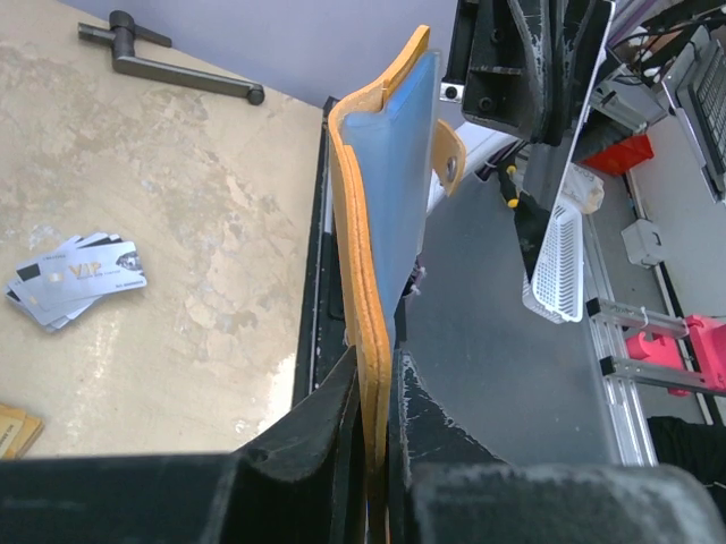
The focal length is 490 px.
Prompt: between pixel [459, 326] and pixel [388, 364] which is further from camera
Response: Pixel [459, 326].

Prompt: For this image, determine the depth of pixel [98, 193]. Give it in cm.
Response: ~57.7 cm.

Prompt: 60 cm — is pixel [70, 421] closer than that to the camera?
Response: Yes.

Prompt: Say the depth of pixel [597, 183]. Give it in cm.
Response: ~94.7 cm.

